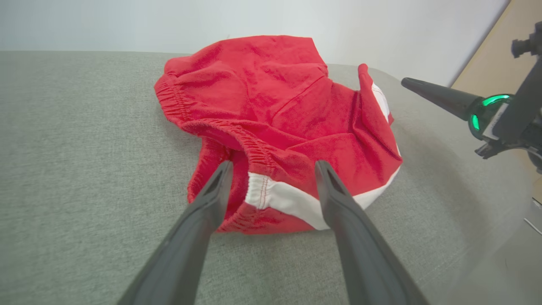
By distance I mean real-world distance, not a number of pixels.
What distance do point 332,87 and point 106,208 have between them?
25.4cm

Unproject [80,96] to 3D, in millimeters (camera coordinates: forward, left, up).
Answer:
(215, 208, 71)

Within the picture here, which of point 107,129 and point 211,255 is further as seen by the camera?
point 107,129

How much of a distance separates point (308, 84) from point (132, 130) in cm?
19.2

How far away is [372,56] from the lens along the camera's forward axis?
81.5 centimetres

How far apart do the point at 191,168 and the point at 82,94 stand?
0.534ft

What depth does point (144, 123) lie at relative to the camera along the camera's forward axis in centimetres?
20.5

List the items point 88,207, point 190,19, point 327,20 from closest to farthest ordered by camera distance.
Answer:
1. point 88,207
2. point 190,19
3. point 327,20

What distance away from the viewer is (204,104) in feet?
0.63

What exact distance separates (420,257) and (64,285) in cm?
26.8

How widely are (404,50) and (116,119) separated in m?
1.08

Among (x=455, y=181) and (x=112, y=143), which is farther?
(x=455, y=181)

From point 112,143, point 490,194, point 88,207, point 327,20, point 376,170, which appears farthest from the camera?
point 327,20

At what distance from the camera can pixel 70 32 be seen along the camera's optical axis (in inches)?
16.90

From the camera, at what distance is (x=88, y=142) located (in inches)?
6.90

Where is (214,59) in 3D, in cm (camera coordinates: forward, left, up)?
(26.2, 7.4, 13.1)

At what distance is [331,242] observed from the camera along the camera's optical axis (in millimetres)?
173

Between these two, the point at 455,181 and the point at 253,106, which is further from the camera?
the point at 455,181

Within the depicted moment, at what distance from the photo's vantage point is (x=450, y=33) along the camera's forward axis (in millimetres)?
912

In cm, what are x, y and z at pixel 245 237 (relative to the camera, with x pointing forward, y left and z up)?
(15.8, 2.0, -5.8)

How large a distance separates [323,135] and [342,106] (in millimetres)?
48

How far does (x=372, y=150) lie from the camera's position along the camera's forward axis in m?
0.22

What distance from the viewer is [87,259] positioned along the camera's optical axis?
12.4 cm
